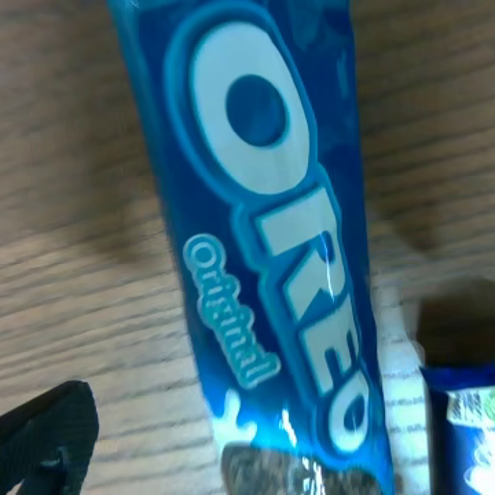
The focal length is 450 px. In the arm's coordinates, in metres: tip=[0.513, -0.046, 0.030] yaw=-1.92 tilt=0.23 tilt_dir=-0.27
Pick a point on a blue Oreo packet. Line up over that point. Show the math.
Blue Oreo packet: pixel (264, 235)
Where the gripper would land: (291, 405)
Error right in the picture ≈ -0.004 m
Error up in the picture ≈ 0.038 m
Picture right, in the arm's axes = (cos(yaw), sin(yaw)) = (cos(-1.92), sin(-1.92)) = (-0.342, -0.940)
Picture up, in the arm's axes = (-sin(yaw), cos(yaw)) = (0.940, -0.342)
Move = error right * picture right + error up * picture up = -0.004 * (-0.342, -0.940) + 0.038 * (0.940, -0.342) = (0.037, -0.009) m
Goal = tip + move = (0.513, -0.046) + (0.037, -0.009) = (0.550, -0.055) m
Length of the move = sqrt(0.037^2 + (-0.009)^2) = 0.038 m
Lined up already (within 0.02 m)? 0.038 >= 0.02, so no
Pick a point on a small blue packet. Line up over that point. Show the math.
Small blue packet: pixel (473, 426)
Where the gripper would land: (291, 405)
Error right in the picture ≈ 0.050 m
Error up in the picture ≈ -0.021 m
Picture right, in the arm's axes = (cos(yaw), sin(yaw)) = (cos(-1.92), sin(-1.92)) = (-0.342, -0.940)
Picture up, in the arm's axes = (-sin(yaw), cos(yaw)) = (0.940, -0.342)
Move = error right * picture right + error up * picture up = 0.050 * (-0.342, -0.940) + (-0.021) * (0.940, -0.342) = (-0.037, -0.040) m
Goal = tip + move = (0.513, -0.046) + (-0.037, -0.040) = (0.476, -0.086) m
Length of the move = sqrt((-0.037)^2 + (-0.040)^2) = 0.054 m
Lined up already (within 0.02 m)? 0.054 >= 0.02, so no
